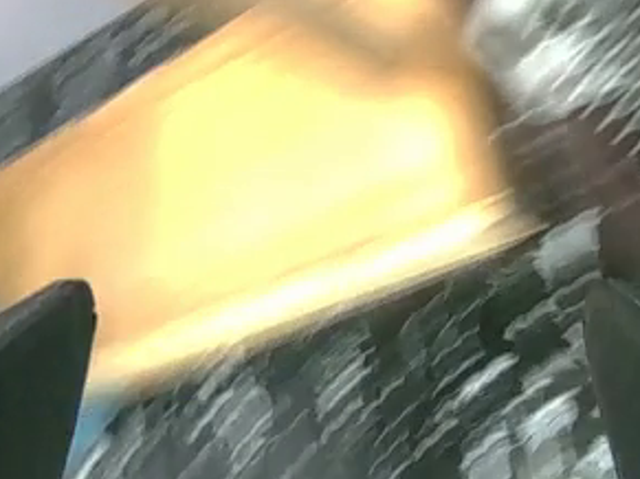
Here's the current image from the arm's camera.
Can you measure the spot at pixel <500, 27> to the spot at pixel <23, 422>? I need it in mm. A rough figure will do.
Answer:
About 357 mm.
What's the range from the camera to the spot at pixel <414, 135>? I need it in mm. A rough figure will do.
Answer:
About 608 mm.
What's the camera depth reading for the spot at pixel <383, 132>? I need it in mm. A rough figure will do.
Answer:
About 624 mm.
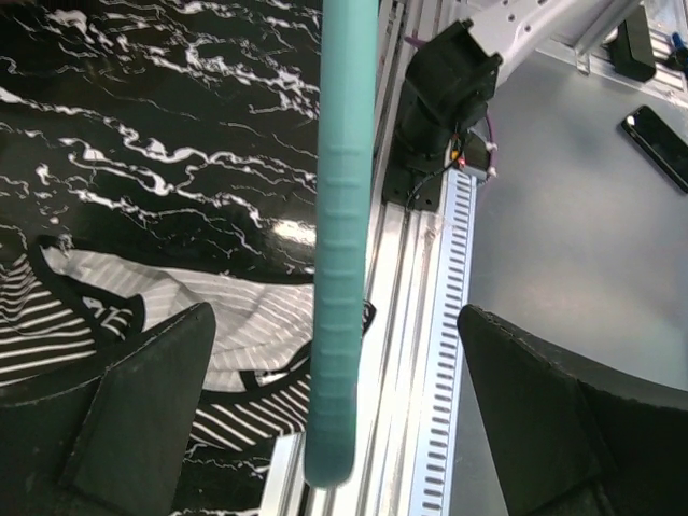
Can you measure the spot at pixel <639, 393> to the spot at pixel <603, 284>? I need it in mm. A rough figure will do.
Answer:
About 527 mm.
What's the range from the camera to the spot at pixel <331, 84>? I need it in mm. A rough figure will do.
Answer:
About 78 mm.
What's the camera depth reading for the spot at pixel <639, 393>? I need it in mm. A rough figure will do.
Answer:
About 73 mm.
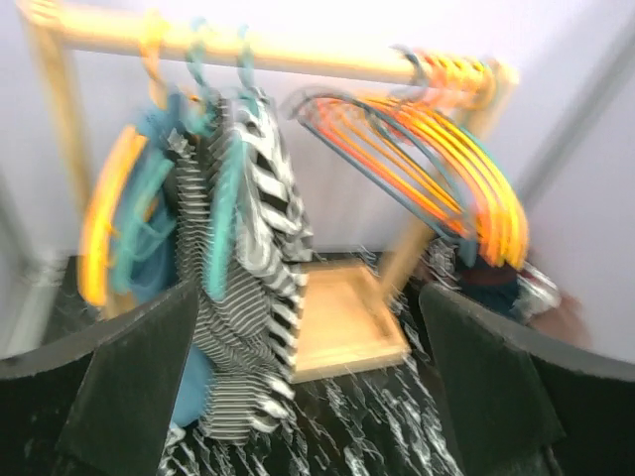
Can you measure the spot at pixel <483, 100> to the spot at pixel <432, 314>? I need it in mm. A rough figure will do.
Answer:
About 465 mm.
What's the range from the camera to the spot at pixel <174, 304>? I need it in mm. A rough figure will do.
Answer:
About 119 mm.
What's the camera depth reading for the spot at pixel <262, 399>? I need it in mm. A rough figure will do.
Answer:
About 634 mm.
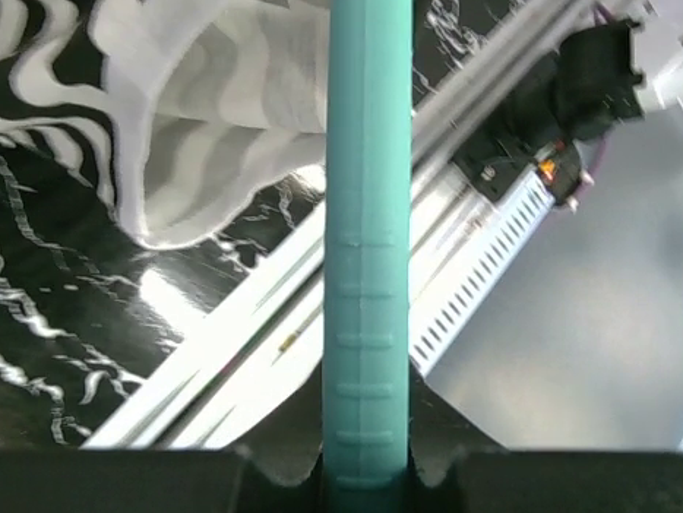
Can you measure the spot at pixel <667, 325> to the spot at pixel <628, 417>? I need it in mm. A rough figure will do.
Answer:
About 131 mm.
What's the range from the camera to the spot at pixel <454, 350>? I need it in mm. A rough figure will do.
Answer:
About 522 mm.
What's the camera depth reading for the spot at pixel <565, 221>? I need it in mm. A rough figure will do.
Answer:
About 607 mm.
